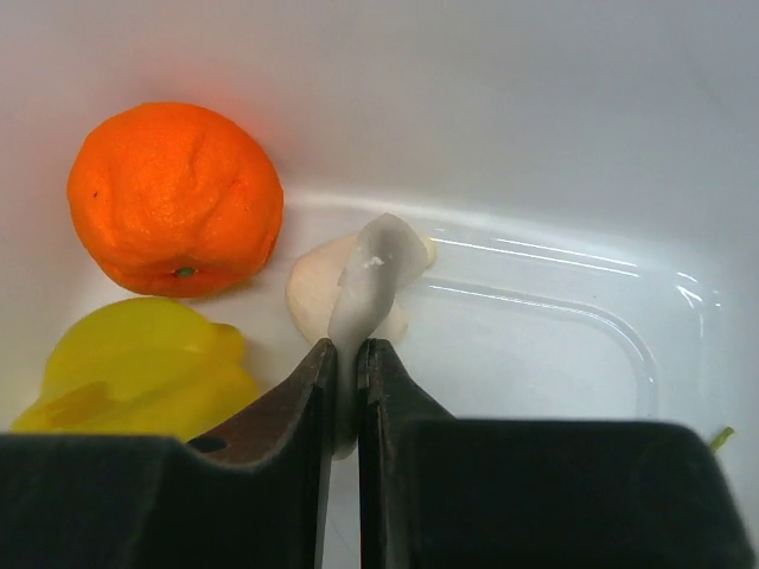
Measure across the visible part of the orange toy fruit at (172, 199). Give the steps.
True span ~ 7.1 cm
Endpoints: (69, 199), (282, 199)
Span in pixels = 282 - 69 = 213 px
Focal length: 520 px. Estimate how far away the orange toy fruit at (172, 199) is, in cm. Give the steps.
Distance from the camera = focal length * true span / span in pixels = 520 * 7.1 / 213 = 17.3 cm
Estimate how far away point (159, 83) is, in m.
0.18
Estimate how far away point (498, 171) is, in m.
0.19
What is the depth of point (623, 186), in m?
0.18
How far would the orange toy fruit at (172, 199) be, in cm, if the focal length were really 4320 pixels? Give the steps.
Distance from the camera = focal length * true span / span in pixels = 4320 * 7.1 / 213 = 144.0 cm
